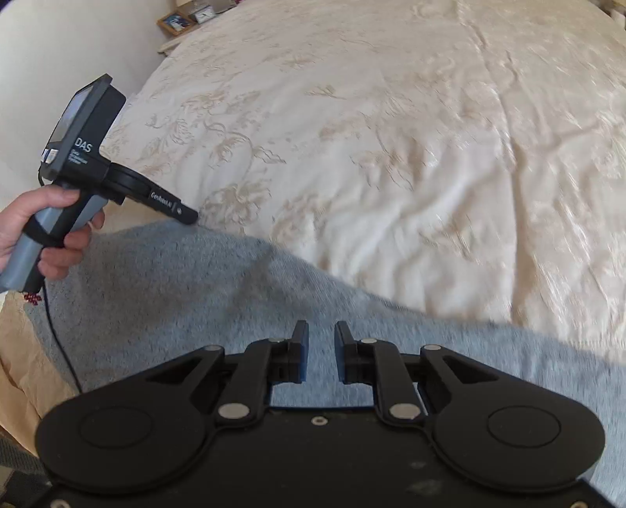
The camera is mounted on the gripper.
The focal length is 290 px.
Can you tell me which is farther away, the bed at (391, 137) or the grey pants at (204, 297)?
the bed
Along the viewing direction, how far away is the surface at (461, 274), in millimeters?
193 mm
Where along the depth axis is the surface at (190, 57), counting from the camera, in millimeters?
560 mm
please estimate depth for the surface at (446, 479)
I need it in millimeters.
37 mm
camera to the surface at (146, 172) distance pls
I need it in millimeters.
343 mm
